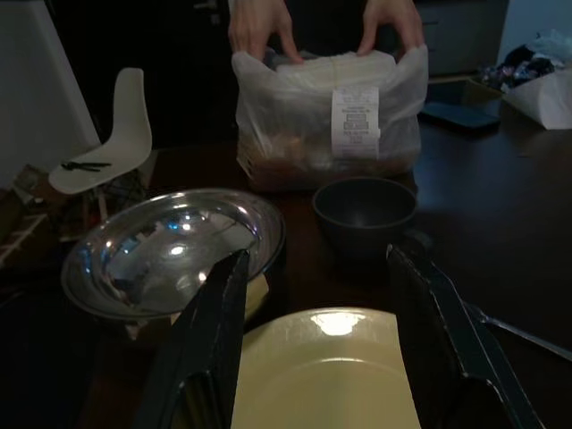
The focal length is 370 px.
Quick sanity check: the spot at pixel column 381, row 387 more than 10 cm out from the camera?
Yes.
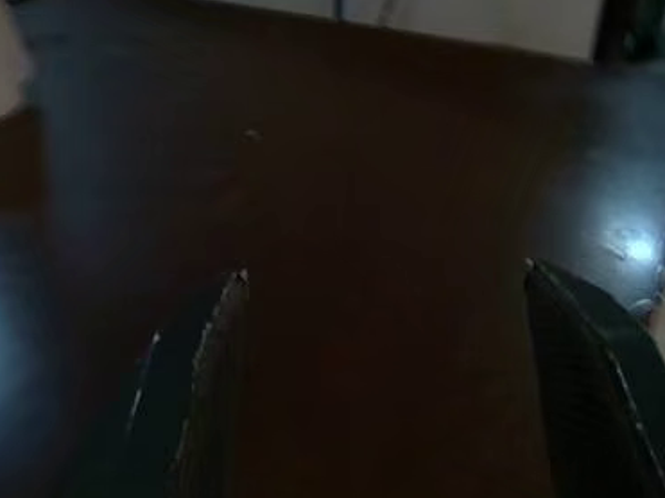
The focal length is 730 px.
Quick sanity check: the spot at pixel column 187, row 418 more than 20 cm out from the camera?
No.
